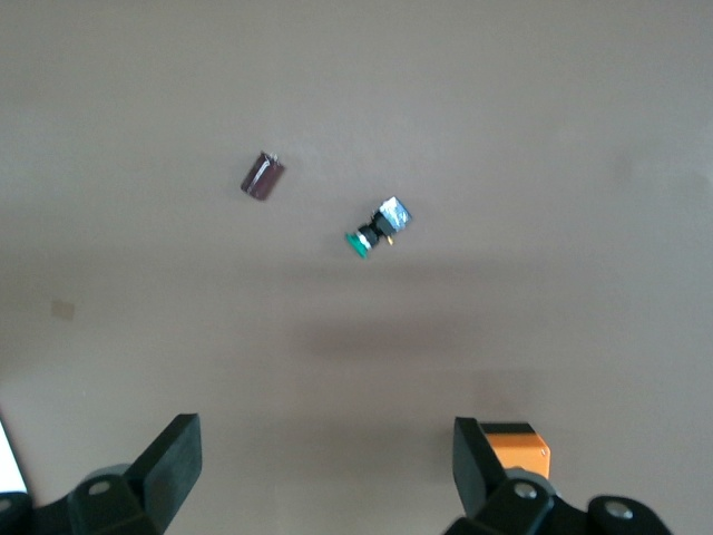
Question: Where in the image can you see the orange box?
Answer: 518,446

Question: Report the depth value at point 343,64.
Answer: The camera is 19.9 in from point 343,64.

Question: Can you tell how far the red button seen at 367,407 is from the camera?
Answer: I can't spot any red button.

